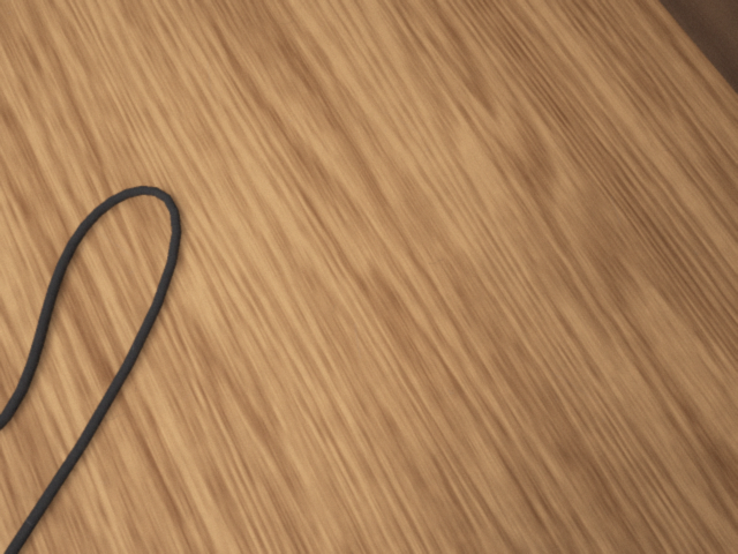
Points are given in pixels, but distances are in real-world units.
- point [593, 453] to point [105, 399] straight line: 0.250m
- distance camera to point [593, 453]: 0.334m
- range to point [105, 399]: 0.300m
- point [482, 214] observed depth: 0.378m
- distance point [482, 214] to point [593, 493]: 0.166m
- point [676, 336] distance from lens: 0.368m
